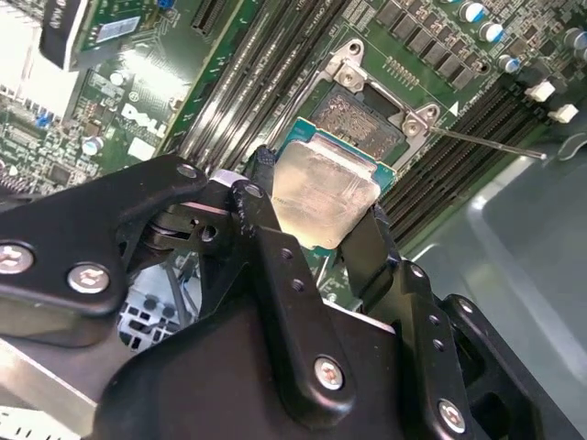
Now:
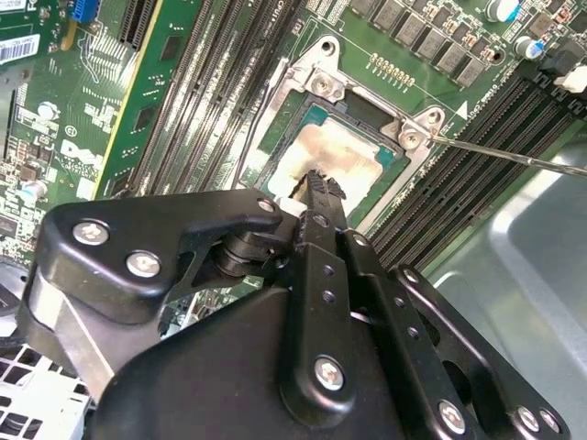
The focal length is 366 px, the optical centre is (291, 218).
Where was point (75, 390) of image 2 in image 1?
hidden
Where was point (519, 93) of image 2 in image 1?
[498, 99]
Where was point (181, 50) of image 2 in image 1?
[240, 39]
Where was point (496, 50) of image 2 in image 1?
[484, 63]
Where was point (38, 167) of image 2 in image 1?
[100, 125]
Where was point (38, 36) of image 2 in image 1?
[139, 17]
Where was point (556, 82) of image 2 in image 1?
[526, 92]
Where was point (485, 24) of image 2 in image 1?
[477, 42]
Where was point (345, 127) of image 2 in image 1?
[360, 114]
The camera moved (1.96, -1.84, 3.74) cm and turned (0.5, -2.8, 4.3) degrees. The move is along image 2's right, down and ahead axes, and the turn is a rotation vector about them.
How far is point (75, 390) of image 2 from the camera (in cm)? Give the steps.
Same point in image 1: hidden, so can't triangulate
Depth ≈ 23.5 cm
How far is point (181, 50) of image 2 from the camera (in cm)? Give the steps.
Same point in image 1: (240, 39)
Lens distortion: small
Without the rotation = (240, 39) rotated by (-0.5, 2.8, -4.3) degrees = (245, 48)
Shift in x = 245 − 181 = 64 px
Pixels from centre = 245 − 291 = -46 px
Depth = (focal length × move right − pixels from centre × move ahead) / shift = (366 × 1.96 − (-46) × 3.74) / 64 = (717.36 − (-172.04)) / 64 = 889.4 / 64 = 13.9 cm
